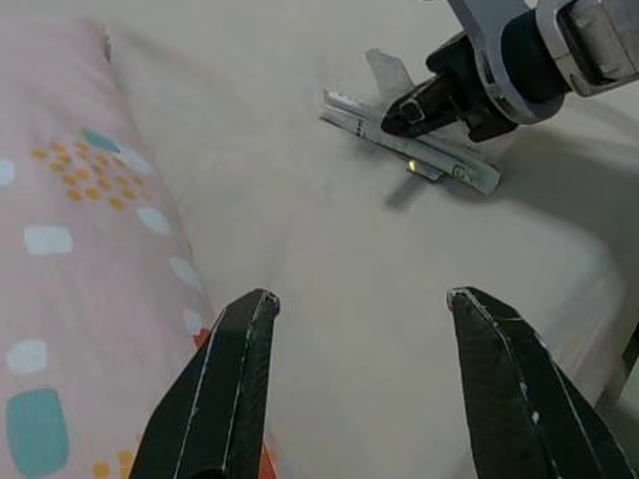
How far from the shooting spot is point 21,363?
20.0cm

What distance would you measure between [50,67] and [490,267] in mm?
318

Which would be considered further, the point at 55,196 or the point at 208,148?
the point at 208,148

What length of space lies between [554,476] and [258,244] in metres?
0.32

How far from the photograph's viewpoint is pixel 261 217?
15.29 inches

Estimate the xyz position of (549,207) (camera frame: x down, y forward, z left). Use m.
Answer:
(-0.020, 0.345, -0.139)

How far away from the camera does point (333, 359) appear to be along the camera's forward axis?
0.32 metres

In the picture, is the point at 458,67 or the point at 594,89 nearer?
the point at 594,89

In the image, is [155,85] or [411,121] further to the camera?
[155,85]

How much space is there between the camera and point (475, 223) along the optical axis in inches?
13.73

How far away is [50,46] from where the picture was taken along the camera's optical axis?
413mm

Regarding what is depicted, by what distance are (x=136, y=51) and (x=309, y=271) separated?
1.072 ft

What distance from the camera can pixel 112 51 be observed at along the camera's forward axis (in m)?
0.56

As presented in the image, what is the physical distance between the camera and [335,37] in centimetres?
48.7

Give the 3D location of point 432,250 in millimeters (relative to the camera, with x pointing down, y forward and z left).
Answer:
(6, 345, -68)

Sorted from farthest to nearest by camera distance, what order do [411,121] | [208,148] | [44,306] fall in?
[208,148], [411,121], [44,306]

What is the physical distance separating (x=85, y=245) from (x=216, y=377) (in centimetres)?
18.9

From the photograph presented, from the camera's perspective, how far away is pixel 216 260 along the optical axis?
376mm

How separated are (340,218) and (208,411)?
302 mm

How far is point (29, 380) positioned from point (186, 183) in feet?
0.80

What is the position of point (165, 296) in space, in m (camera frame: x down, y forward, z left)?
(0.025, 0.249, 0.067)

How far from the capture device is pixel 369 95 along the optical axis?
17.09 inches

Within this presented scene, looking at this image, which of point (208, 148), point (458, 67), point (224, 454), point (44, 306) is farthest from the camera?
point (208, 148)
